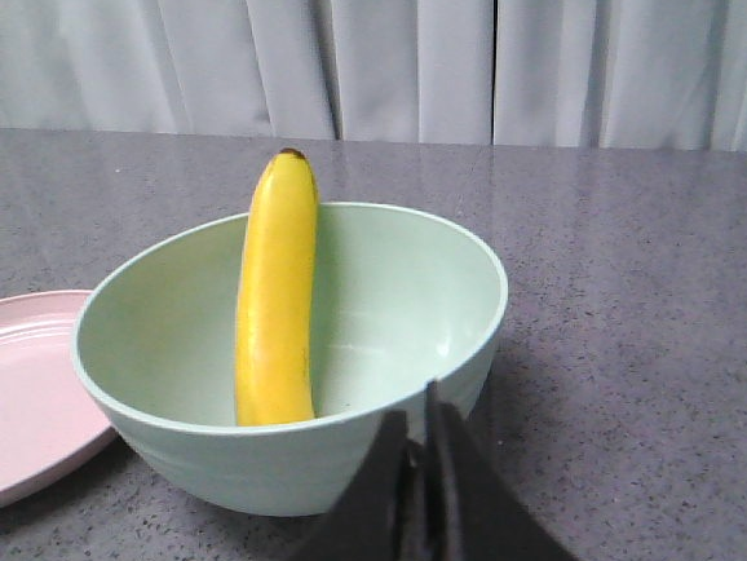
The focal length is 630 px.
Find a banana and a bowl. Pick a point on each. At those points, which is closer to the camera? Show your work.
Banana: pixel (275, 297), depth: about 33.9 cm
Bowl: pixel (388, 297), depth: about 39.1 cm
Comparison: 33.9 < 39.1
Closer: banana
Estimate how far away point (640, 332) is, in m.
0.42
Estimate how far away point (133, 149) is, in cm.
80.7
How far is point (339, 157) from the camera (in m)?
0.75
